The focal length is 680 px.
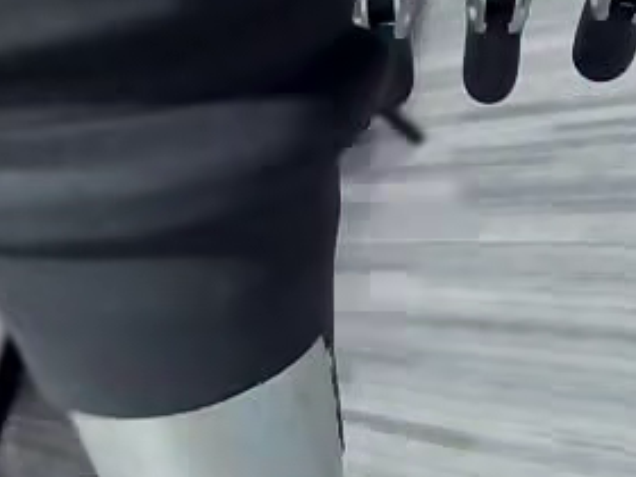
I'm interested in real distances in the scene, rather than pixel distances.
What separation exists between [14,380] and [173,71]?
1256 millimetres

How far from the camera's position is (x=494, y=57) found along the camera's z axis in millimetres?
180

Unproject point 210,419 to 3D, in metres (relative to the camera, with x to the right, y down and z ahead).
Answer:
(-0.009, 0.016, 0.061)

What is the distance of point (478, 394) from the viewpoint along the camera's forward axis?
2.134ft

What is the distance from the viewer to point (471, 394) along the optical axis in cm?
65.4

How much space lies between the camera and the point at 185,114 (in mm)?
51

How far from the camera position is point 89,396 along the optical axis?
0.06 m

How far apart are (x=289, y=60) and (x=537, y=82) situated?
27.75 inches

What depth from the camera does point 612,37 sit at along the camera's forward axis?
0.522 feet

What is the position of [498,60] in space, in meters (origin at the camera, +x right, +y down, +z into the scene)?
(0.049, -0.048, 0.180)

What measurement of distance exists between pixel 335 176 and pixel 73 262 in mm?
23

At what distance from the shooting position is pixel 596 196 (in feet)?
2.03

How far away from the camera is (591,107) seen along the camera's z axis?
0.65 meters

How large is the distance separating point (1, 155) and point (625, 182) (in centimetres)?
63.2

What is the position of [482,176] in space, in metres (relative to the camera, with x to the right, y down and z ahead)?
(0.175, -0.066, 0.714)

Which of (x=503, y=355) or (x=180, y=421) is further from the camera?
(x=503, y=355)

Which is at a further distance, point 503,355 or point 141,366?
point 503,355

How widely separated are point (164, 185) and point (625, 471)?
590 mm

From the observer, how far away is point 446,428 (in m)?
0.66

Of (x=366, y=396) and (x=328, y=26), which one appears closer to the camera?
(x=328, y=26)
